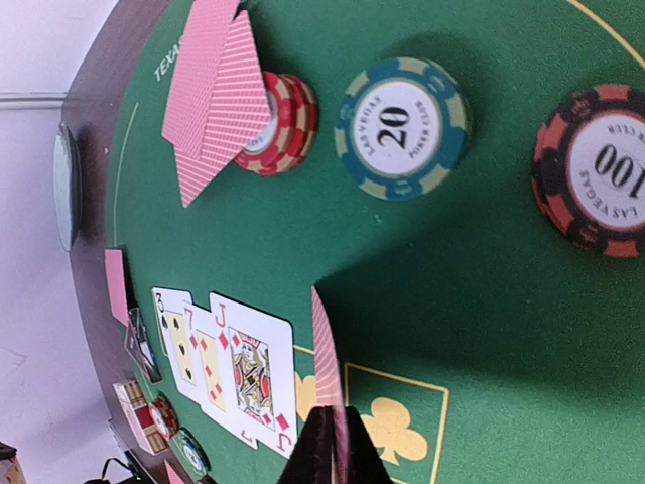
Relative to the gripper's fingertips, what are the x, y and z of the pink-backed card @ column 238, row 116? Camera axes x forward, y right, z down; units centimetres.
(3.8, -3.8, -10.4)
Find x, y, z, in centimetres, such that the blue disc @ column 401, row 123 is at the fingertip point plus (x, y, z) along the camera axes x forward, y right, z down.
(-0.6, 1.8, -8.5)
